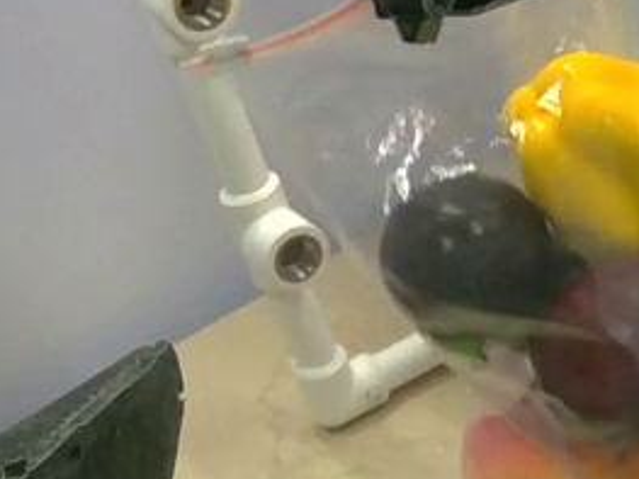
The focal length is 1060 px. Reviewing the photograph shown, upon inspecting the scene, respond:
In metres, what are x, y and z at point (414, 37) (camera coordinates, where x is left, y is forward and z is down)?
(-0.027, 0.291, -0.056)

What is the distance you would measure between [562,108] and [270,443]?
381 mm

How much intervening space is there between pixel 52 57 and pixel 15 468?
2.150 ft

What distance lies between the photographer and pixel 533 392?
37.9cm

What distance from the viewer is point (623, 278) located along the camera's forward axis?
0.36 m

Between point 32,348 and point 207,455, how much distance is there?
0.585 ft

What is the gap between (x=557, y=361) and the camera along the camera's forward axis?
1.209ft

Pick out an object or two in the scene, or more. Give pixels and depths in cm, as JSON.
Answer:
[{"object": "food", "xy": [613, 156], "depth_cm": 35.4}]

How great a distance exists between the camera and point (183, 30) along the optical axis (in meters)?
0.50

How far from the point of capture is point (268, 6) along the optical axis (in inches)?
30.75

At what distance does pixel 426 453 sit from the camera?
62.5 centimetres

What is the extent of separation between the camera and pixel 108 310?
2.627ft

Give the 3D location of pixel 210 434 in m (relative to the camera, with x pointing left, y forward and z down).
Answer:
(0.067, 0.700, 0.124)

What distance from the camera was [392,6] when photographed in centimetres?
28.5

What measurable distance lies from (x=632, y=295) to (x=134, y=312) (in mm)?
510
